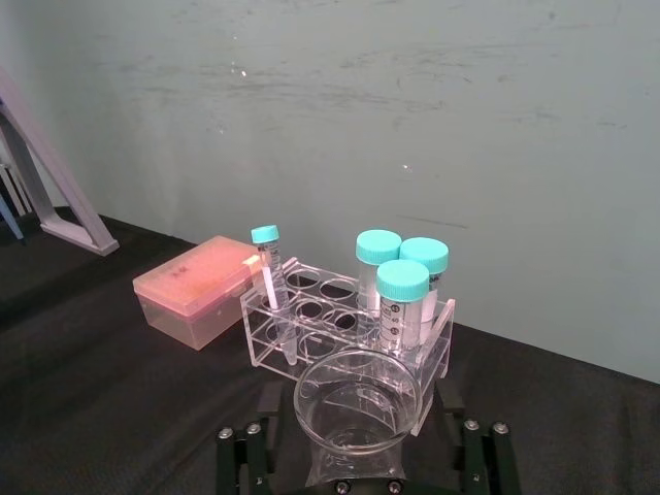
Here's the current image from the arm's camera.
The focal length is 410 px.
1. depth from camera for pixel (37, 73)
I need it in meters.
1.080 meters
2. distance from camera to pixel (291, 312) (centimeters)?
32.8 centimeters
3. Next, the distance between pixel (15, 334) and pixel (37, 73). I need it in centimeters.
98.4 centimeters
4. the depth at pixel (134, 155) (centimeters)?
101.4 centimeters
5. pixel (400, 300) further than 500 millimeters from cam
No
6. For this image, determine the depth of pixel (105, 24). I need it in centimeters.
86.6 centimeters
